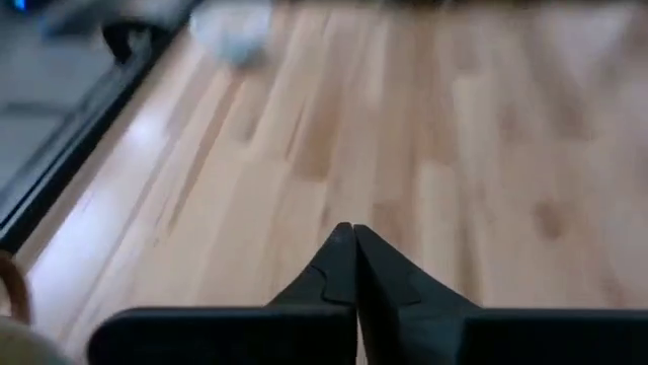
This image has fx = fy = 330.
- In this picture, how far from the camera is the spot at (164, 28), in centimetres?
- I'd say 48.7 cm.
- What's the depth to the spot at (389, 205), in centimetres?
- Maybe 29.9 cm.
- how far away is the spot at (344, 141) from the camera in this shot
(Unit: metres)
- 0.349 m.
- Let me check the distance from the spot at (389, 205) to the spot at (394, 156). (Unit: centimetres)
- I'd say 5.8 cm.
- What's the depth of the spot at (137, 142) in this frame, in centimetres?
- Close to 37.1 cm.
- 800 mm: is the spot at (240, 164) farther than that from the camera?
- no
